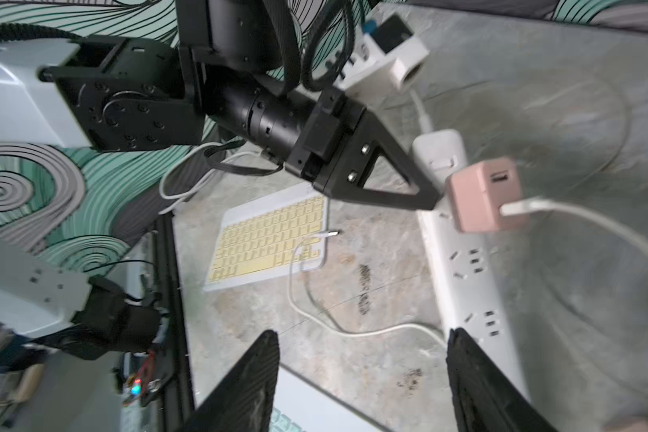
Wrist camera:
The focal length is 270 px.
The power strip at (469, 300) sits 203 millimetres from the camera.
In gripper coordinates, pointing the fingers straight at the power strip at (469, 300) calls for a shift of 83 millimetres right and 72 millimetres down.
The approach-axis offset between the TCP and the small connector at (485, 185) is 99 millimetres.
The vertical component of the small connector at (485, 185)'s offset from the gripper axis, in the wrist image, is 11 millimetres up.
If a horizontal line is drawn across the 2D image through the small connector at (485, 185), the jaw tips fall below it.
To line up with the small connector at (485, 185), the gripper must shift right.
